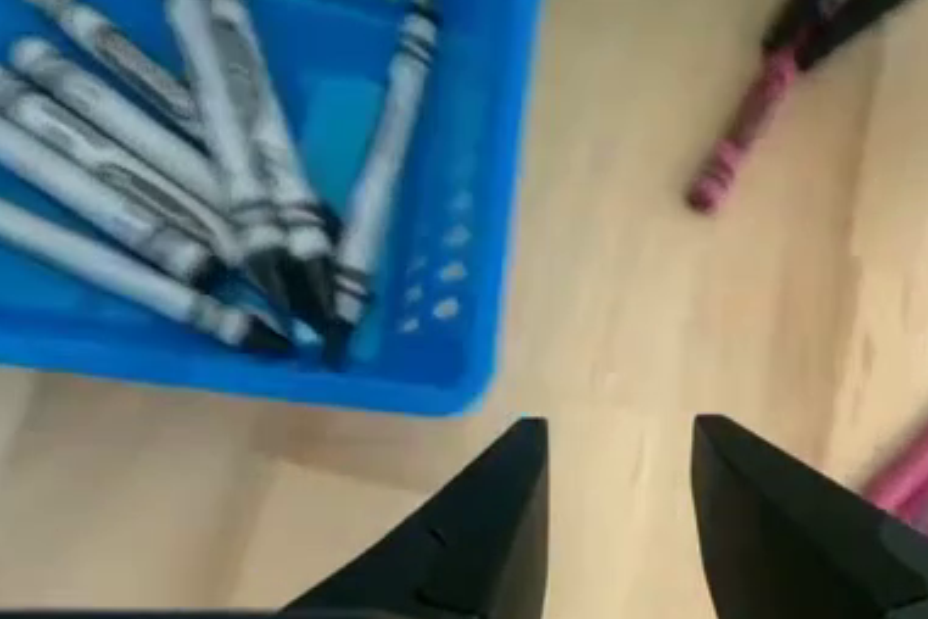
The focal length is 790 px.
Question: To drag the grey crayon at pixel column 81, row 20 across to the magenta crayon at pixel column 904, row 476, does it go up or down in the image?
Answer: down

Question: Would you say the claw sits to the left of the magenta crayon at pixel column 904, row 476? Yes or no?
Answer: Yes

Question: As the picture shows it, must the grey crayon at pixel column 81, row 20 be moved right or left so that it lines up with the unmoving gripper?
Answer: right

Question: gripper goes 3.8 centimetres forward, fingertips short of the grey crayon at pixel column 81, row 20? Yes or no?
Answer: Yes

